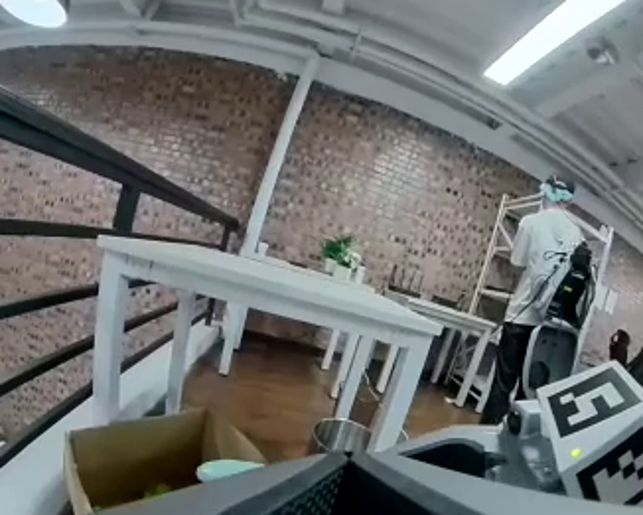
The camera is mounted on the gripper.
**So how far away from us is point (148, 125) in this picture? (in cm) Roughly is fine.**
223 cm

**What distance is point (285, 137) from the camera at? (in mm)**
2286 mm

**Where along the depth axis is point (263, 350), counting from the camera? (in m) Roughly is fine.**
2.10 m

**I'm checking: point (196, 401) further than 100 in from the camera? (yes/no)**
no

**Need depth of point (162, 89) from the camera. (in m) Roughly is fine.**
2.24 m

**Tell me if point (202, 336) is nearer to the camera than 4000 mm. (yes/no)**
yes

